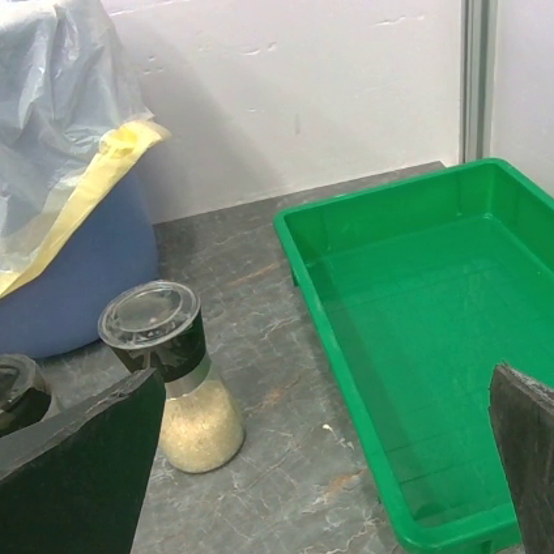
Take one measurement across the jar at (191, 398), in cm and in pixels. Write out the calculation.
Physical span: about 14.0 cm
Edges: (133, 287), (225, 462)
Span in pixels = sqrt((225 - 133)^2 + (462 - 287)^2) = 198 px
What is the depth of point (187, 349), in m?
0.343
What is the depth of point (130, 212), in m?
0.514
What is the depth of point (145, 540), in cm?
37.4
